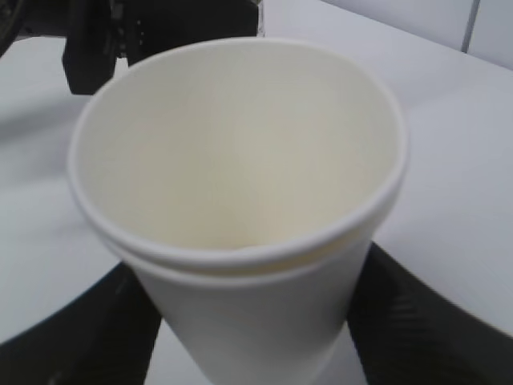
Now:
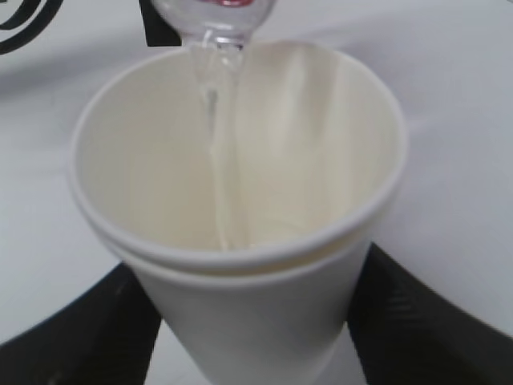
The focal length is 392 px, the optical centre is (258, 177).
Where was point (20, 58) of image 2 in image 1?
out of view
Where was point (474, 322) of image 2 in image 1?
on the gripper
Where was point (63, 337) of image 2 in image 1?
on the gripper
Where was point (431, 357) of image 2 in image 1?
on the gripper
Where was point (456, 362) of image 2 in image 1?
on the gripper
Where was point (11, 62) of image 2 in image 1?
out of view
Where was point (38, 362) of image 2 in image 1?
on the gripper
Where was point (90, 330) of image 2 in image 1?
on the gripper
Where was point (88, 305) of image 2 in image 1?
on the gripper
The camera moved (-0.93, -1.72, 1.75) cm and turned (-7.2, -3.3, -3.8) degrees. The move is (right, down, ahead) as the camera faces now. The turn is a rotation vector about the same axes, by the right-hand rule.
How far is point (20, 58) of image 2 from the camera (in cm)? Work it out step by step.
In image 1: out of view, so can't triangulate
Estimated depth ≈ 39.5 cm
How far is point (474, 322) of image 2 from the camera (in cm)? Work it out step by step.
In image 1: it moves with the camera, so can't triangulate
Estimated depth ≈ 7.5 cm
